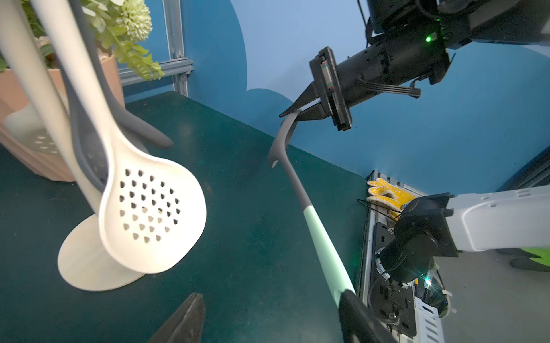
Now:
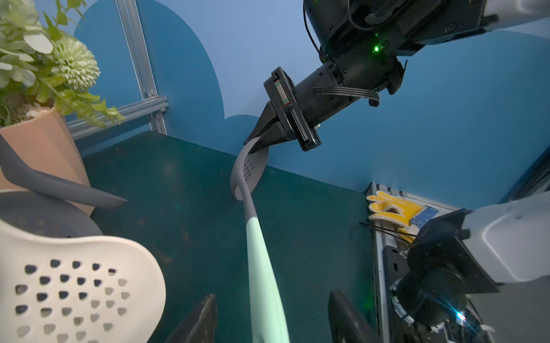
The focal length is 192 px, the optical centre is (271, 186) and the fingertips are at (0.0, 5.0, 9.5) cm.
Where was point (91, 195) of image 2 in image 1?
[155, 132]
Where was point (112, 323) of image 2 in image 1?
[169, 227]
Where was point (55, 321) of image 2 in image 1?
[138, 214]
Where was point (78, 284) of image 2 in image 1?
[152, 193]
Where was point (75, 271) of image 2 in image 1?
[150, 183]
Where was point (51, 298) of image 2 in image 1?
[137, 197]
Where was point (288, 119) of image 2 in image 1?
[328, 101]
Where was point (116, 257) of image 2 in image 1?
[175, 180]
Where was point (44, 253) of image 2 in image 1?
[138, 162]
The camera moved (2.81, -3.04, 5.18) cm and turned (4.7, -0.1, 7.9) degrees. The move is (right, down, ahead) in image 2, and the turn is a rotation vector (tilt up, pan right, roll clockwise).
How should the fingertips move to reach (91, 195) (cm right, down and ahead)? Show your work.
Same point in image 1: (155, 132)
Lens distortion: small
Without the rotation = (155, 132) rotated by (-4.7, 0.1, -7.9) degrees = (152, 165)
Shift in x = 152 - 91 = 61 px
Pixels from centre = 152 - 271 = -119 px
Depth = (focal length * move right - pixels from centre * move ahead) / shift = (192 * 2.81 - (-119) * 5.18) / 61 = (539.52 - (-616.42)) / 61 = 1155.94 / 61 = 18.9 cm
Right of the camera ~ -17.7 cm
Down from the camera ~ 0.7 cm
Offset = (right, down, depth) - fingertips = (-17.7, 0.7, 18.9) - (0.0, 5.0, 9.5) = (-17.7, -4.3, 9.4) cm
If I closed now, would that point be between the fingertips? no
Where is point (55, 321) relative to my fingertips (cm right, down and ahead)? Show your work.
Same point in image 1: (138, 214)
Lens distortion: small
Without the rotation = (138, 214) rotated by (-4.7, 0.1, -7.9) degrees = (142, 249)
Shift in x = 142 - 55 = 87 px
Pixels from centre = 142 - 271 = -129 px
Depth = (focal length * move right - pixels from centre * move ahead) / shift = (192 * 2.81 - (-129) * 5.18) / 87 = (539.52 - (-668.22)) / 87 = 1207.74 / 87 = 13.9 cm
Right of the camera ~ -15.8 cm
Down from the camera ~ 9.2 cm
Offset = (right, down, depth) - fingertips = (-15.8, 9.2, 13.9) - (0.0, 5.0, 9.5) = (-15.8, 4.2, 4.4) cm
If I closed now, would that point be between the fingertips? no
